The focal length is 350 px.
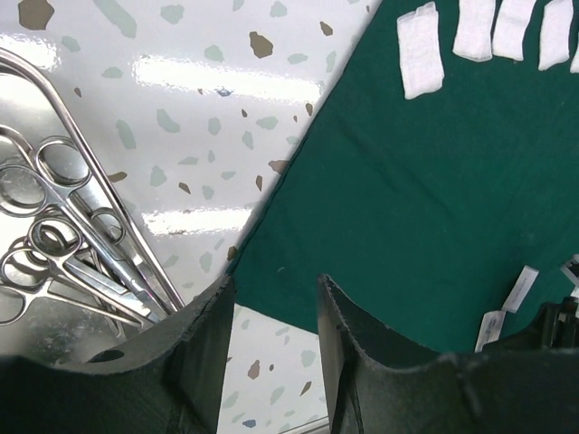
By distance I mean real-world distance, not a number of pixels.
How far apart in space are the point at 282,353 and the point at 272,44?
0.270m

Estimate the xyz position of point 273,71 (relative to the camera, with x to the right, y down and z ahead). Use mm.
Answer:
(-16, -108, 256)

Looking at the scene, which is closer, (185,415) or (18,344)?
(185,415)

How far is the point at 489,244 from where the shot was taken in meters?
0.441

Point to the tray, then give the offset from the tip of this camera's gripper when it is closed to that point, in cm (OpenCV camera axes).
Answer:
(18, 117), offset (-14.9, -8.2, 4.9)

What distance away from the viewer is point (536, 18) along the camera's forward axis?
36.2cm

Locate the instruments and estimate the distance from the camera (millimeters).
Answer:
(54, 244), 220 millimeters

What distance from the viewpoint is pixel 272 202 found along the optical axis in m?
0.283

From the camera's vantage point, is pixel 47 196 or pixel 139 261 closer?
pixel 47 196

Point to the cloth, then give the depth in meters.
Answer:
[434, 199], 0.370 meters

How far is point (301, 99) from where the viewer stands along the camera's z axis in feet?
0.895

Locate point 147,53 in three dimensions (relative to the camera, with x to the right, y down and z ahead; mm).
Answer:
(-92, -103, 217)

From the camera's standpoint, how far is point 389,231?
0.354 meters

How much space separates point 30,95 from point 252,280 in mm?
194

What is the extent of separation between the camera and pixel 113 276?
24.3cm

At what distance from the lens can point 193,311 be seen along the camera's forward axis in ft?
0.329

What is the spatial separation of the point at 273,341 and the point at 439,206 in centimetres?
22.1

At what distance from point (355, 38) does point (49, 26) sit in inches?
8.14

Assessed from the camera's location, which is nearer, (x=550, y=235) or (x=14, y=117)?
(x=14, y=117)

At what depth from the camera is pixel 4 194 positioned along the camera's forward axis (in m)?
0.204
